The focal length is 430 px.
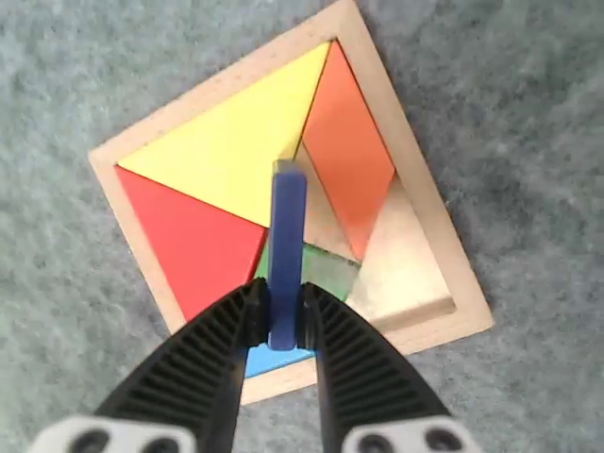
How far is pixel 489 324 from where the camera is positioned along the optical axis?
0.486ft

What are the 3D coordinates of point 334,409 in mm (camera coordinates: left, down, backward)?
(-7, 37, -85)

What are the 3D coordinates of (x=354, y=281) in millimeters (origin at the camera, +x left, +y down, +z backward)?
(-22, 23, -166)

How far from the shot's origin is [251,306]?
0.374 feet

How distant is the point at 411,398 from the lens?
0.086m

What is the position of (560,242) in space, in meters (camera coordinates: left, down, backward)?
(-0.087, 0.007, -0.143)

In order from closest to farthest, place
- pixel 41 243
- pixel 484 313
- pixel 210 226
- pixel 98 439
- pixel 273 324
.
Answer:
pixel 98 439 < pixel 273 324 < pixel 484 313 < pixel 210 226 < pixel 41 243

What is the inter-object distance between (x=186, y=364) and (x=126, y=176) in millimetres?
114

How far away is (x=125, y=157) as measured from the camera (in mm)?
182

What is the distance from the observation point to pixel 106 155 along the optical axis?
185 millimetres

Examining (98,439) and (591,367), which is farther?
(591,367)

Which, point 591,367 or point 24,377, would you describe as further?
point 24,377

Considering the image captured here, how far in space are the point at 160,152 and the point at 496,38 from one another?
0.130m

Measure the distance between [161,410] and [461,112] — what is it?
0.126 m

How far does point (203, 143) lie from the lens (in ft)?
0.559

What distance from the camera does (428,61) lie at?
0.146 metres

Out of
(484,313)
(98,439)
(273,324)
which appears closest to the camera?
(98,439)

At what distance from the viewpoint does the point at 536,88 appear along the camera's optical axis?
0.451 feet

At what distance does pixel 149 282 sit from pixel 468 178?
0.136 m

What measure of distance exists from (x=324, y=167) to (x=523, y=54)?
0.241 ft

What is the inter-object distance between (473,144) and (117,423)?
131mm

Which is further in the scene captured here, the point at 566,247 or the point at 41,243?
the point at 41,243

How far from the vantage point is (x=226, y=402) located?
0.295 feet
